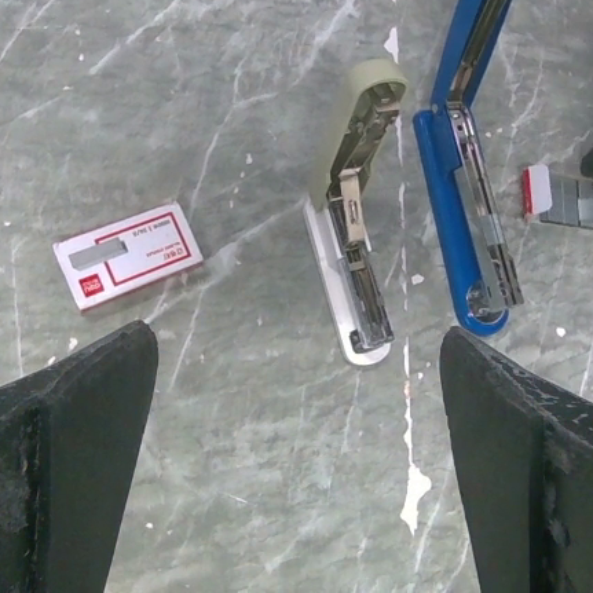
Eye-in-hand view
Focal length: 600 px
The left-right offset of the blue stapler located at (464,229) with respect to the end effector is 97 mm right.
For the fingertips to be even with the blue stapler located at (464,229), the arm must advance 180 mm.
